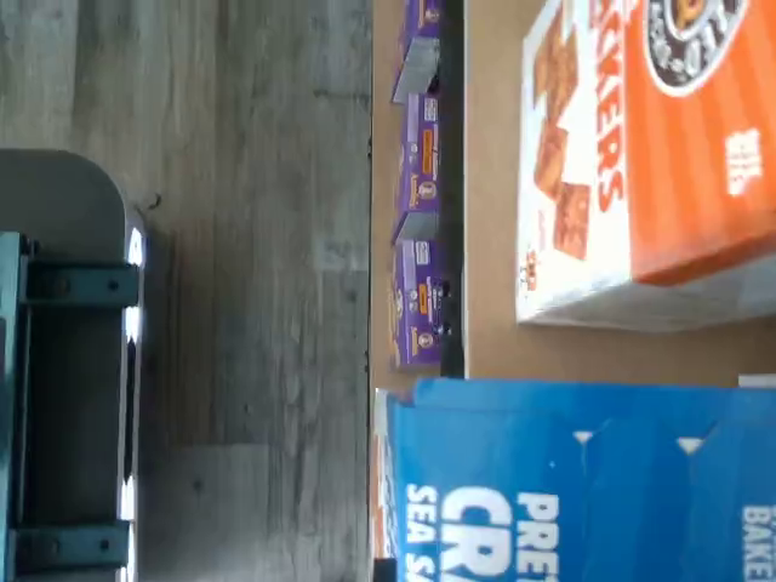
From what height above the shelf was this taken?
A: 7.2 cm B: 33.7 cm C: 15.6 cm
B: 33.7 cm
